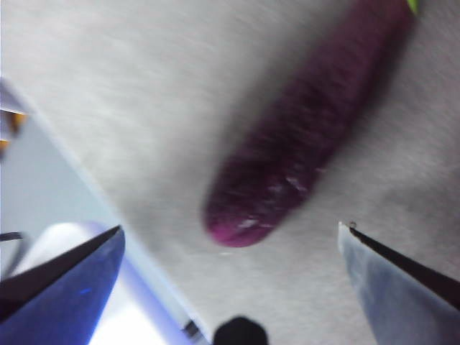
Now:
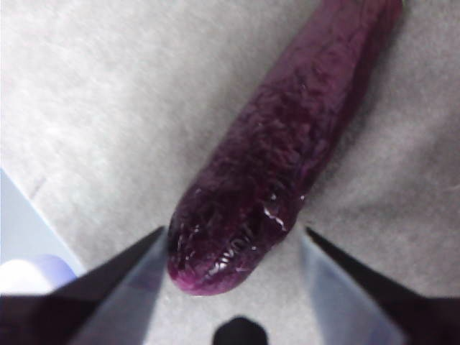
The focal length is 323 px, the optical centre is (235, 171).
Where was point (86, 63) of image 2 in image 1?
[139, 55]
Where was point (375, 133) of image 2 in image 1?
[384, 121]
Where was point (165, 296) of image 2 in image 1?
[196, 253]
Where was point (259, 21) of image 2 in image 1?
[291, 26]
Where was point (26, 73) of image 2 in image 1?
[85, 61]
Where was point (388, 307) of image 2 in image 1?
on the gripper
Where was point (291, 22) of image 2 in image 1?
[318, 28]
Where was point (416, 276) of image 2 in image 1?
[412, 240]
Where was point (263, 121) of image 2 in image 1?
[292, 105]
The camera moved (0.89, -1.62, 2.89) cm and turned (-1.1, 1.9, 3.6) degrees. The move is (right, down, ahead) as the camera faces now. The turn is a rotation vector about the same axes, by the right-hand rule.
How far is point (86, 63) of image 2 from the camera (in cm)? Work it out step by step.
Same point in image 1: (139, 55)
Lens distortion: small
Without the rotation = (139, 55) rotated by (1.1, -1.9, -3.6) degrees = (119, 53)
Shift in x = 119 − 86 = 33 px
Pixels from centre = 119 − 235 = -116 px
Depth = (focal length × move right − pixels from centre × move ahead) ÷ shift = (323 × 0.89 − (-116) × 2.89) ÷ 33 = (287.47 − (-335.24)) ÷ 33 = 622.71 ÷ 33 = 18.9 cm
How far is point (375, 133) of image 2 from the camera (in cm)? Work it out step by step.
Same point in image 1: (384, 121)
Lens distortion: small
Without the rotation = (384, 121) rotated by (1.1, -1.9, -3.6) degrees = (368, 107)
Shift in y = 107 − 133 = -26 px
Pixels from centre = 107 − 171 = -64 px
Depth = (focal length × move down − pixels from centre × move ahead) ÷ shift = (323 × (-1.62) − (-64) × 2.89) ÷ (-26) = (-523.26 − (-184.96)) ÷ (-26) = -338.3 ÷ (-26) = 13.0 cm
